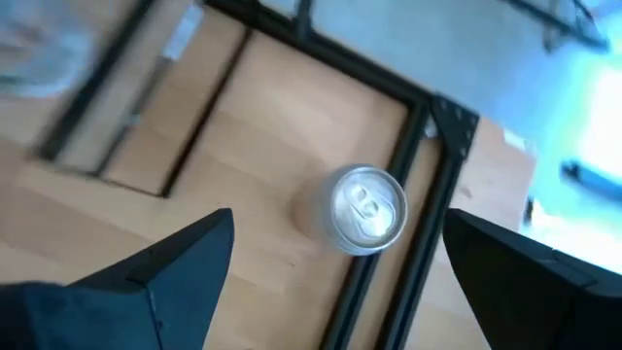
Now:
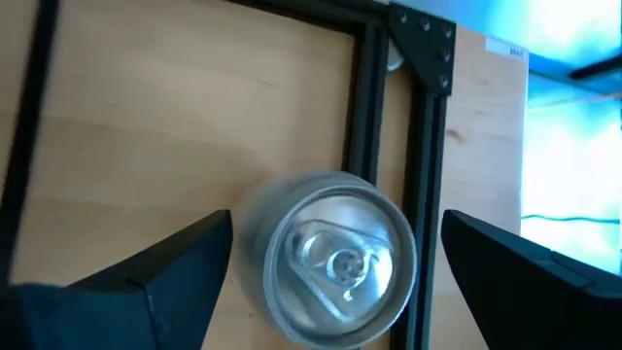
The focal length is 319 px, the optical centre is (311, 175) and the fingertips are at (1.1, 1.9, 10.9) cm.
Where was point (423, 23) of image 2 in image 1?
[456, 112]
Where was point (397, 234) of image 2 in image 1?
[399, 203]
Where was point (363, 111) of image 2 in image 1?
[402, 155]
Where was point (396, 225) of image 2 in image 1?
[399, 197]
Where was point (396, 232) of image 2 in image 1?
[398, 202]
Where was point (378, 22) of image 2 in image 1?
[425, 103]
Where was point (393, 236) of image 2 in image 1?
[396, 204]
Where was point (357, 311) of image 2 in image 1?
[370, 236]
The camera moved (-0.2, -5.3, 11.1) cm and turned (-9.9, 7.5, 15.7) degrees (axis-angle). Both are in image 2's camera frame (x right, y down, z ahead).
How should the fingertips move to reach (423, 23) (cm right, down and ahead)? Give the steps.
Match in image 1: (456, 112)
Lens distortion: small
Corrected for the turn = (456, 112) rotated by (9.9, -7.5, -15.7) degrees = (386, 24)
Shift in x = 386 - 423 = -37 px
Pixels from centre = 386 - 311 = 75 px
Depth = (focal length · move right - pixels from centre · move ahead) / shift = (319 · (-0.2) - 75 · 11.1) / (-37) = (-63.8 - 832.5) / (-37) = -896.3 / (-37) = 24.2 cm
Right of the camera ≈ 8.6 cm
Down from the camera ≈ -11.7 cm
From the fingertips = (right, down, depth) - fingertips = (8.6, -11.7, 24.2) - (1.1, 1.9, 10.9) = (7.5, -13.6, 13.3) cm
Between the fingers? no
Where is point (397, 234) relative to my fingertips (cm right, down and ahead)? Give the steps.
Match in image 1: (399, 203)
Lens distortion: small
Corrected for the turn = (399, 203) rotated by (9.9, -7.5, -15.7) degrees = (353, 130)
Shift in y = 130 - 234 = -104 px
Pixels from centre = 130 - 175 = -45 px
Depth = (focal length · move down - pixels from centre · move ahead) / shift = (319 · (-5.3) - (-45) · 11.1) / (-104) = (-1690.7 - (-499.5)) / (-104) = -1191.2 / (-104) = 11.5 cm
Right of the camera = (x - centre x) · depth / focal length = (397 - 311) · 11.5 / 319 = 3.1 cm
Down from the camera = (y - centre y) · depth / focal length = (234 - 175) · 11.5 / 319 = 2.1 cm
From the fingertips = (right, down, depth) - fingertips = (3.1, 2.1, 11.5) - (1.1, 1.9, 10.9) = (2.0, 0.2, 0.6) cm
Between the fingers? maybe
